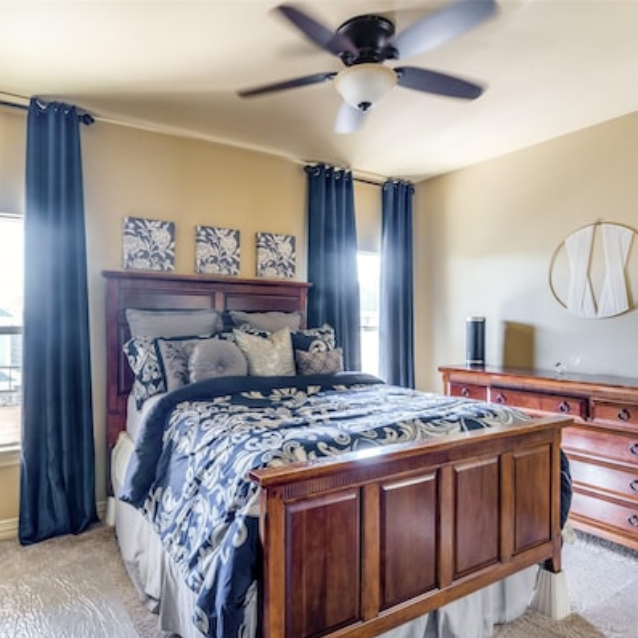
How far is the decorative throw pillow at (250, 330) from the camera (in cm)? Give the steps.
Edge pixels: (233, 328), (272, 332)
Real span ≈ 26.7 cm
Span in the image = √((272 - 233)² + (332 - 328)²) = 39 px
Focal length ≈ 490 px
Distance from the camera = focal length · real span / span in the image = 490 · 26.7 / 39 = 335.5 cm
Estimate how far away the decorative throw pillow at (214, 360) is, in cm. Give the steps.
Edge pixels: (188, 364), (248, 364)
Real span ≈ 35.4 cm
Span in the image = 248 - 188 = 60 px
Distance from the camera = focal length · real span / span in the image = 490 · 35.4 / 60 = 289.1 cm
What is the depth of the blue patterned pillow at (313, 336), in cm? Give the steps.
Edge pixels: (292, 343), (335, 335)
Real span ≈ 30.3 cm
Span in the image = √((335 - 292)² + (343 - 335)²) = 44 px
Distance from the camera = focal length · real span / span in the image = 490 · 30.3 / 44 = 337.4 cm
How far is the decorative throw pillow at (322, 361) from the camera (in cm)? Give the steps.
Edge pixels: (295, 363), (343, 360)
Real span ≈ 32.1 cm
Span in the image = √((343 - 295)² + (363 - 360)²) = 48 px
Distance from the camera = focal length · real span / span in the image = 490 · 32.1 / 48 = 327.7 cm
